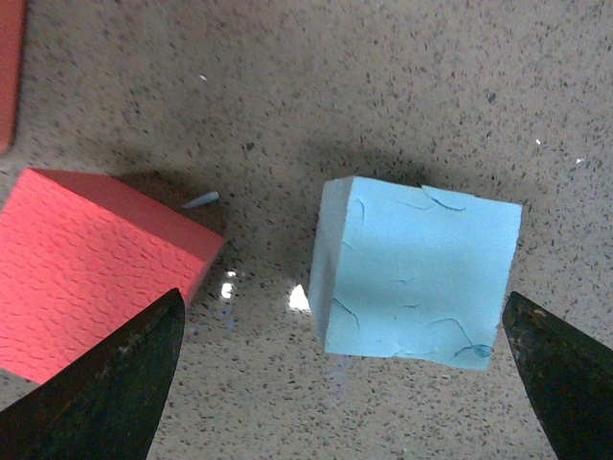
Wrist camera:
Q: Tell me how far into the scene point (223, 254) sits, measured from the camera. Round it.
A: approximately 7 in
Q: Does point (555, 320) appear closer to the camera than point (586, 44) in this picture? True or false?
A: true
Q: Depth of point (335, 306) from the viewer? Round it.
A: approximately 5 in
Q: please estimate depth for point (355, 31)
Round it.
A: approximately 7 in
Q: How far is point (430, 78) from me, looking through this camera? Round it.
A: approximately 7 in
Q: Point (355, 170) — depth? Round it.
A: approximately 7 in
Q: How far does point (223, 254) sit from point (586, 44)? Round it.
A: approximately 8 in
